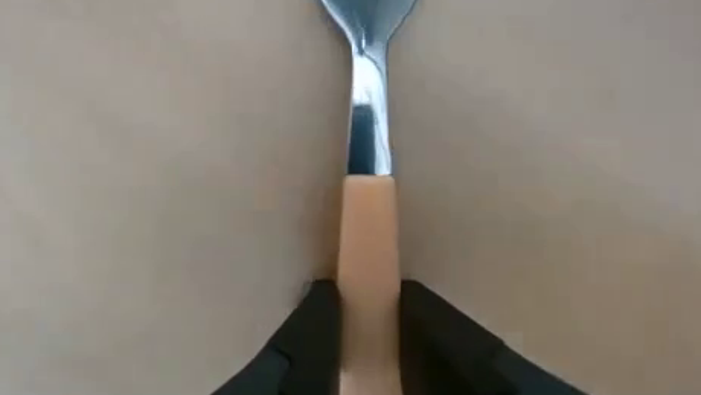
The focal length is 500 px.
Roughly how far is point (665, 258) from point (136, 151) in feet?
0.387

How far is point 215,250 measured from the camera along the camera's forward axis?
10.5cm

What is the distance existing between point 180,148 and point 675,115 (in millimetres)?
106

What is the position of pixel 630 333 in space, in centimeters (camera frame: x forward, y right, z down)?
(11.2, 6.3, 3.1)

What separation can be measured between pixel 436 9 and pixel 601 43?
0.035 meters

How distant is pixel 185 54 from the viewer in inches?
3.99

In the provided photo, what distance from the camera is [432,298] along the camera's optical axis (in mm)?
91

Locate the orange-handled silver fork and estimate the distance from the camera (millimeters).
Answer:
[366, 171], 100 millimeters

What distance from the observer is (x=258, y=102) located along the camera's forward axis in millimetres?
103

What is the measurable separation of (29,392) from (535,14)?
0.139m

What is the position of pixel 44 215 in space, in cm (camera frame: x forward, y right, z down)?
(10.3, -6.6, 0.4)

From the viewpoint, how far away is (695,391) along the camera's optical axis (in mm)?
115

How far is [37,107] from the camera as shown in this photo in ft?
0.331

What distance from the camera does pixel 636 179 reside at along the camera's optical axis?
4.29 inches

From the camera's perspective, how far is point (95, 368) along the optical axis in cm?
10.6
